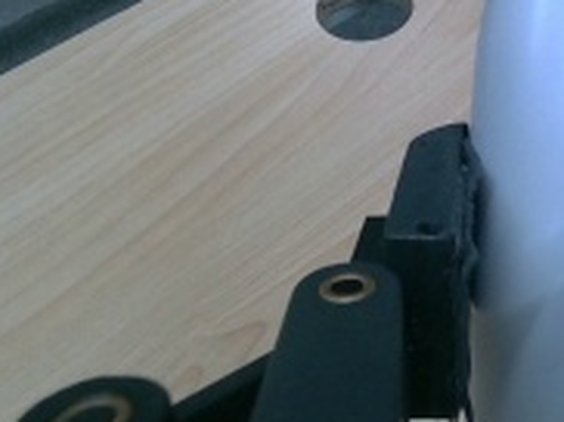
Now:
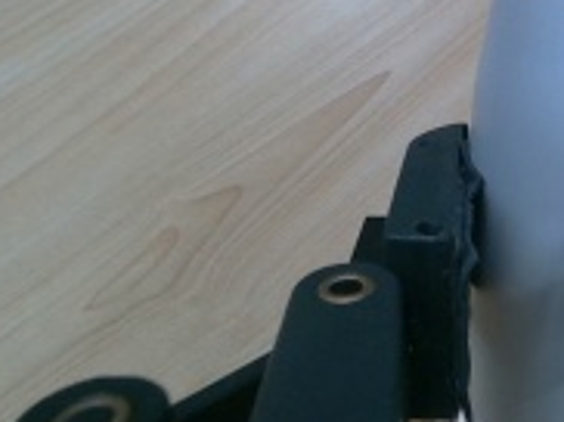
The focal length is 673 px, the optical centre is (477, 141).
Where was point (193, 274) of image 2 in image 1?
hidden
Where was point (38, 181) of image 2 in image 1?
[65, 312]
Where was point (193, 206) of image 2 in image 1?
[218, 342]
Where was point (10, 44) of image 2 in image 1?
[40, 164]
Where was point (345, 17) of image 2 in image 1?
[367, 142]
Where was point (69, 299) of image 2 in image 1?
out of view
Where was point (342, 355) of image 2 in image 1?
on the gripper
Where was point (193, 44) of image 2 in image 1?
[219, 168]
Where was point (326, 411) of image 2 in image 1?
on the gripper
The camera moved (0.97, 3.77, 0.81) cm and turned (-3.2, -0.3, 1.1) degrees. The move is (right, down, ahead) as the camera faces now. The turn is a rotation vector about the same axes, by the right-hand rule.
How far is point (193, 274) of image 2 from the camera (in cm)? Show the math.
Match in image 1: hidden, so can't triangulate
Estimated depth ≈ 22.2 cm
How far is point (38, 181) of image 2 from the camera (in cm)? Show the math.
Match in image 1: (65, 312)
Lens distortion: small
Without the rotation = (65, 312) rotated by (3.2, 0.3, -1.1) degrees = (78, 280)
Shift in y = 280 - 181 = 99 px
Pixels from centre = 280 - 141 = 139 px
Depth = (focal length × move down - pixels from centre × move ahead) / shift = (673 × 3.77 - 139 × 0.81) / 99 = (2537.21 - 112.59) / 99 = 2424.62 / 99 = 24.5 cm
